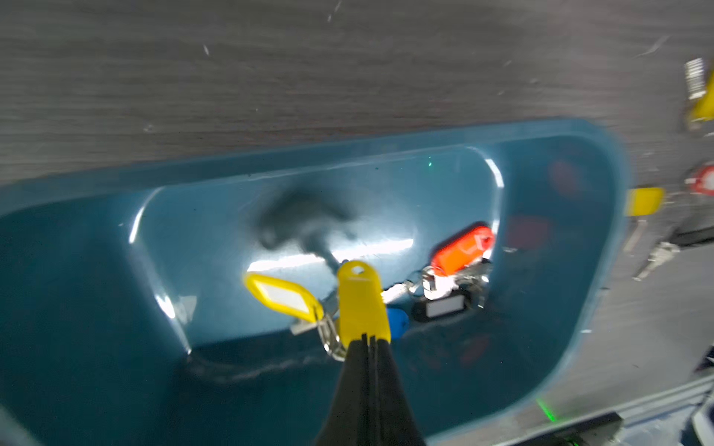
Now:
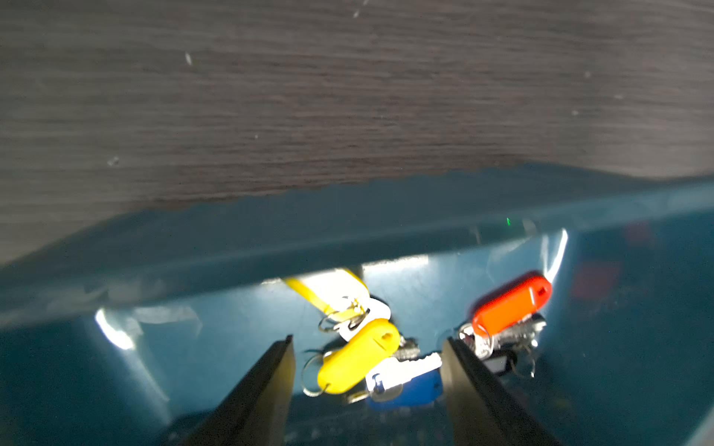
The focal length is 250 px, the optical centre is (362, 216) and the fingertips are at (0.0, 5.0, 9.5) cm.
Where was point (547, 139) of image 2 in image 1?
[480, 114]
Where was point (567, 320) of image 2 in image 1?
[508, 261]
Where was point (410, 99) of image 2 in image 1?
[373, 81]
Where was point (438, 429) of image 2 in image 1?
[409, 359]
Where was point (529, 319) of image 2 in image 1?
[479, 263]
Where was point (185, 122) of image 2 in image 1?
[203, 98]
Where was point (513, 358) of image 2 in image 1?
[468, 297]
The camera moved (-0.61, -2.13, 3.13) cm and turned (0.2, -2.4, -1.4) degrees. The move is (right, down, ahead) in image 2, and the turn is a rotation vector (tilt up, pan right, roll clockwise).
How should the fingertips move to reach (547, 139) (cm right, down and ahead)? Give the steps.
Same point in image 1: (480, 114)
Lens distortion: small
Without the rotation = (480, 114) rotated by (-0.2, 2.4, 1.4) degrees = (495, 116)
Shift in x = 495 - 547 = -52 px
Pixels from centre = 495 - 362 = 133 px
Depth = (focal length * move right - pixels from centre * move ahead) / shift = (250 * (-0.61) - 133 * 3.13) / (-52) = (-152.5 - 416.29) / (-52) = -568.79 / (-52) = 10.9 cm
Right of the camera: about 8.1 cm
Down from the camera: about -3.1 cm
From the fingertips = (right, down, depth) - fingertips = (8.1, -3.1, 10.9) - (0.0, 5.0, 9.5) = (8.1, -8.1, 1.4) cm
Between the fingers? no
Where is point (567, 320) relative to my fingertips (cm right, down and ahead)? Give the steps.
Same point in image 1: (508, 261)
Lens distortion: small
Without the rotation = (508, 261) rotated by (-0.2, 2.4, 1.4) degrees = (521, 267)
Shift in y = 267 - 320 = -53 px
Pixels from centre = 267 - 216 = 51 px
Depth = (focal length * move down - pixels from centre * move ahead) / shift = (250 * (-2.13) - 51 * 3.13) / (-53) = (-532.5 - 159.63) / (-53) = -692.13 / (-53) = 13.1 cm
Right of the camera: about 10.8 cm
Down from the camera: about 5.1 cm
From the fingertips = (right, down, depth) - fingertips = (10.8, 5.1, 13.1) - (0.0, 5.0, 9.5) = (10.8, 0.1, 3.6) cm
Between the fingers? no
